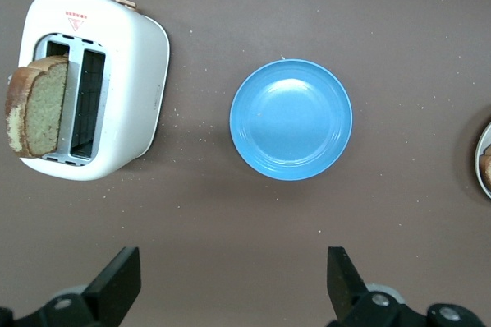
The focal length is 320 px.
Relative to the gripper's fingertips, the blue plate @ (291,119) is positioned 2.8 inches to the right, 2.1 inches up and 14.7 inches forward.
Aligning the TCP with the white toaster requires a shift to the left.
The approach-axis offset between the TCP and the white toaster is 9.7 inches.
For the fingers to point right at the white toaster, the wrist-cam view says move up.
